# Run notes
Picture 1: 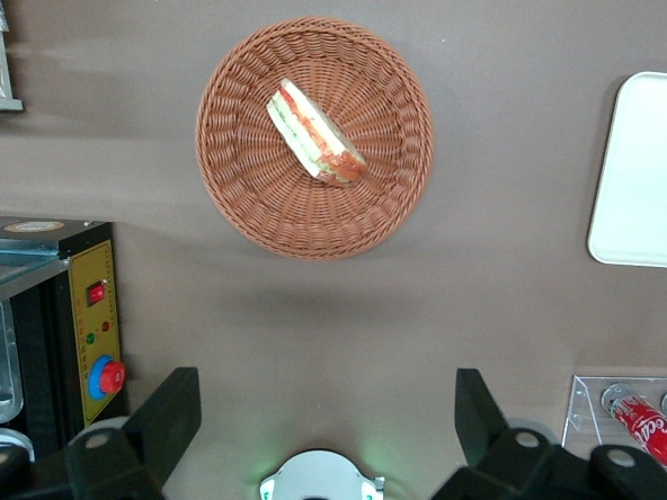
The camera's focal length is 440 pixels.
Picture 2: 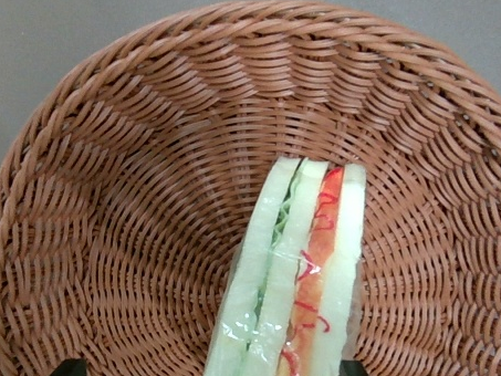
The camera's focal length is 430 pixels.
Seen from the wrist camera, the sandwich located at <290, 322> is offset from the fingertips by 0.03m right.
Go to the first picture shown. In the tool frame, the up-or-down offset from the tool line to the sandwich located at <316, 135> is 0.11m up.
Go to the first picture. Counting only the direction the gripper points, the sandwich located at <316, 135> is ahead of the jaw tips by 0.34m.
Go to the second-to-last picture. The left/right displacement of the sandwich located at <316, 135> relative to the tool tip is 0.04m left.
